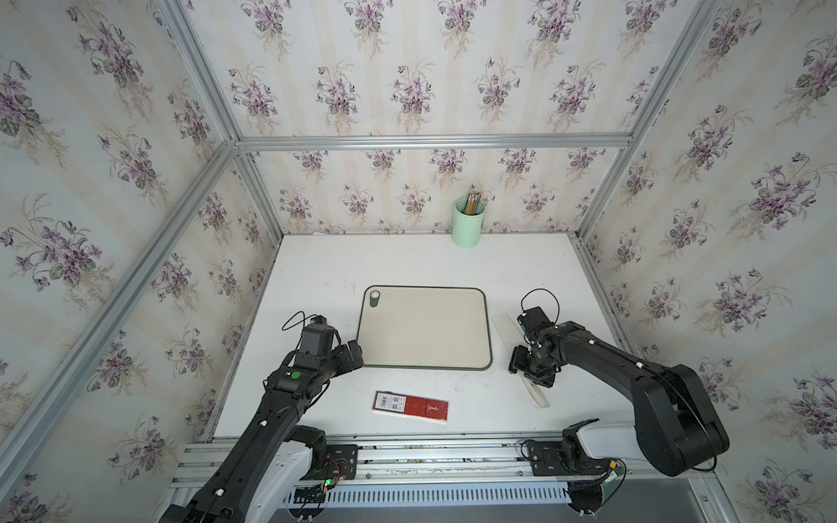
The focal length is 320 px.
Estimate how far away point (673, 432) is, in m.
0.423
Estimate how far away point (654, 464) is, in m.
0.452
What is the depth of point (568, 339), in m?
0.625
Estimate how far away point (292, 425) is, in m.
0.536
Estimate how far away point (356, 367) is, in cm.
75.2
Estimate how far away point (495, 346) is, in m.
0.941
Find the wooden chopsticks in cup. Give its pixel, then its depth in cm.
(472, 199), 110.6 cm
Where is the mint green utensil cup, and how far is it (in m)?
(467, 228), 1.140 m
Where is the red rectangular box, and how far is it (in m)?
(425, 407), 0.812 m
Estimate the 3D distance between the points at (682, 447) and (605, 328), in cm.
60.7
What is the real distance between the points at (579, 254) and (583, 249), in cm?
6.9
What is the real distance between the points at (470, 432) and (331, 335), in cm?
43.6
